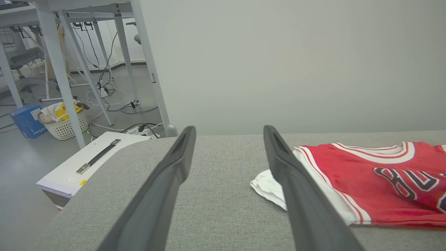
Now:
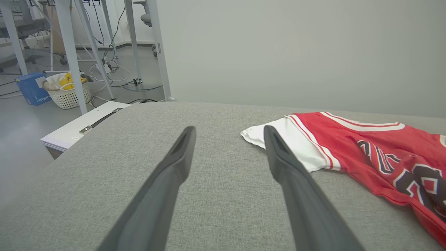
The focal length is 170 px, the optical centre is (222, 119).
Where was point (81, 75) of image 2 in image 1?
[77, 104]
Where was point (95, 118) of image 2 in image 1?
[93, 153]
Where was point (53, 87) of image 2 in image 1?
[49, 119]
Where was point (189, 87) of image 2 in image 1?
[188, 113]
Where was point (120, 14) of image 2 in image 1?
[114, 35]
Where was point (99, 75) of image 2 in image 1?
[95, 100]
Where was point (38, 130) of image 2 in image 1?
[36, 167]
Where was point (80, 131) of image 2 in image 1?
[77, 171]
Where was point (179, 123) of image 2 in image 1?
hidden
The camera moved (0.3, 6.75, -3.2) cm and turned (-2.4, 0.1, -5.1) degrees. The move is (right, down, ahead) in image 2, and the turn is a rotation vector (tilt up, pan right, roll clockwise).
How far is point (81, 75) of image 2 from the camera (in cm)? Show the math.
Match in image 1: (77, 104)
Lens distortion: small
Corrected for the turn = (77, 104) rotated by (2.4, -0.1, 5.1) degrees = (78, 84)
Disparity in y = 84 - 75 = 9 px, too small to triangulate
Depth by eye ~ 114.2 cm
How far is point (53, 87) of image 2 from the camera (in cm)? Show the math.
Match in image 1: (49, 119)
Lens distortion: too large to triangulate
Depth by eye ~ 112.0 cm
